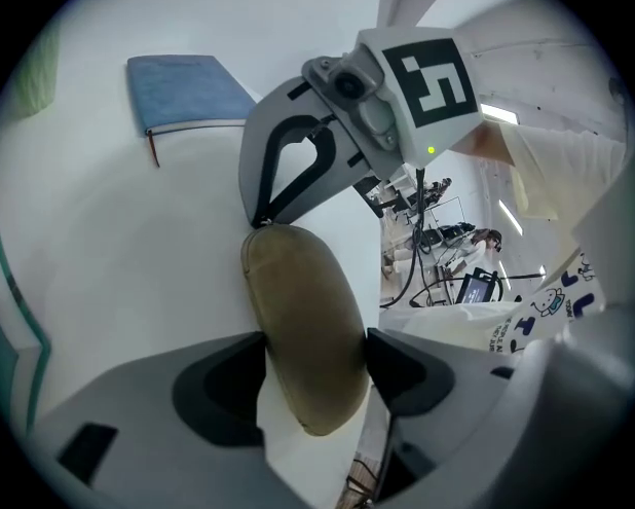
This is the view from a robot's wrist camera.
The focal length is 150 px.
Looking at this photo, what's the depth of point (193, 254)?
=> around 3.8 inches
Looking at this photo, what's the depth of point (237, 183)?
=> around 5.2 inches
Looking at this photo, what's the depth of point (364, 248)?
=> around 11.7 inches
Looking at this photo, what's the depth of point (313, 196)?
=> around 4.9 inches
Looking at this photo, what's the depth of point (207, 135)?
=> around 4.5 inches
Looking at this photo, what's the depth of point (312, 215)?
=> around 8.2 inches
